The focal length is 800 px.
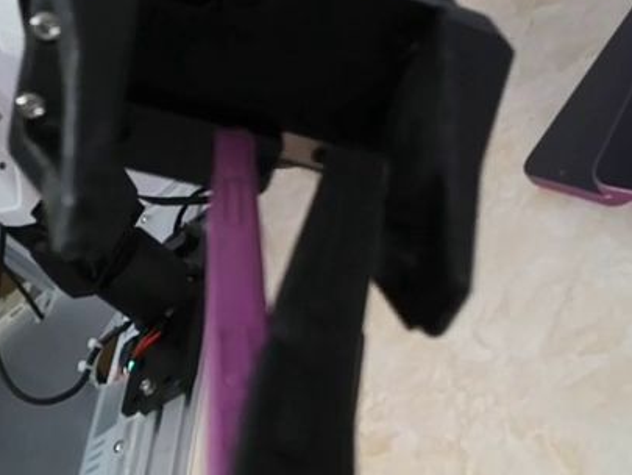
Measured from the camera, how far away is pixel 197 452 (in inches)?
18.91

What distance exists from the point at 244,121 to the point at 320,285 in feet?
0.40

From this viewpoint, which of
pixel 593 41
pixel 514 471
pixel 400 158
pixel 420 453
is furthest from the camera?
pixel 593 41

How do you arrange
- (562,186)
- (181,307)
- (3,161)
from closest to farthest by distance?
1. (562,186)
2. (3,161)
3. (181,307)

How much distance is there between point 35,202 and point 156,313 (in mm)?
132

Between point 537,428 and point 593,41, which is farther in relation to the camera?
point 593,41

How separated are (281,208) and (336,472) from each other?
54.3 centimetres

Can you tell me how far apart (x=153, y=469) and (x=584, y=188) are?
0.32 m

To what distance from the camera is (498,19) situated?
556 mm

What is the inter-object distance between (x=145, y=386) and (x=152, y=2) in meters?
0.41

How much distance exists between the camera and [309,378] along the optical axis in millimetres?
77

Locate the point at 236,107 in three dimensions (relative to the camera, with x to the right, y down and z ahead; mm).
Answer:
(-21, -34, 206)

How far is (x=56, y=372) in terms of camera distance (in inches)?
28.21

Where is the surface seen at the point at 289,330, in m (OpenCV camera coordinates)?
(-0.003, 0.010, 0.083)

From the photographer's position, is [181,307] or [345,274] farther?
[181,307]

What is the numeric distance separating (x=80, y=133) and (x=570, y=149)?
12.47 inches

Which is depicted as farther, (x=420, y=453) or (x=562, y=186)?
(x=562, y=186)

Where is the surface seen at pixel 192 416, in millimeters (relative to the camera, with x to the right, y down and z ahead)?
(-80, 117, 511)

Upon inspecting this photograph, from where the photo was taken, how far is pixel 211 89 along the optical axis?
0.20 metres

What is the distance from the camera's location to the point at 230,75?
20.0 centimetres

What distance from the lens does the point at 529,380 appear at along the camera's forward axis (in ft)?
1.12

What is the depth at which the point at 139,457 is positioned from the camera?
0.52 metres

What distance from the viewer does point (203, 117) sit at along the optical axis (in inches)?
7.87
